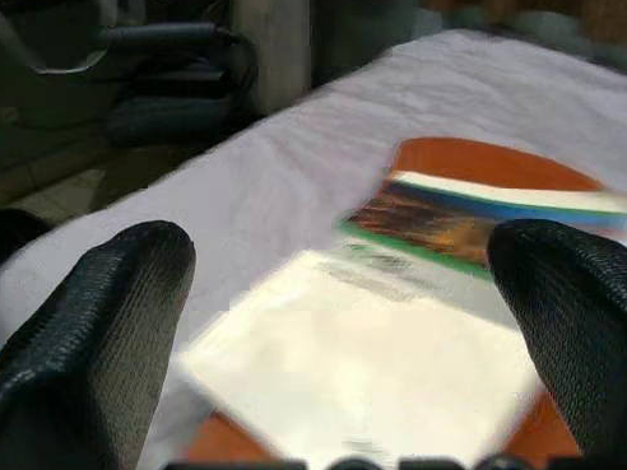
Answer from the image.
**Question:** Where along the depth axis is the booklet at (375, 362), counting from the camera?
**Answer:** 30.5 centimeters

**Question:** Depth check: is point (65, 344) in front of point (410, 287) from the camera's point of view? Return a boolean.
**Answer:** true

**Question:** How far into the scene is point (245, 5), counting from the camera?
**Answer:** 88.2 centimeters

**Question:** Along the viewing direction, how far away is point (451, 288)?
**Answer:** 34.1 centimeters

**Question:** Point (533, 305) and point (277, 384): which is further from the camera?
**Answer:** point (277, 384)

